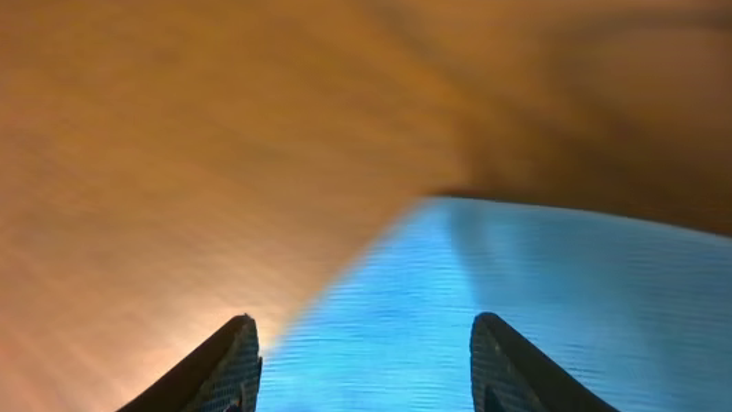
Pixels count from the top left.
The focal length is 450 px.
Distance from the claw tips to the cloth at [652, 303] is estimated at 13.2 centimetres.
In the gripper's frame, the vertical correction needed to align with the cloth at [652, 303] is 3.9 centimetres down.
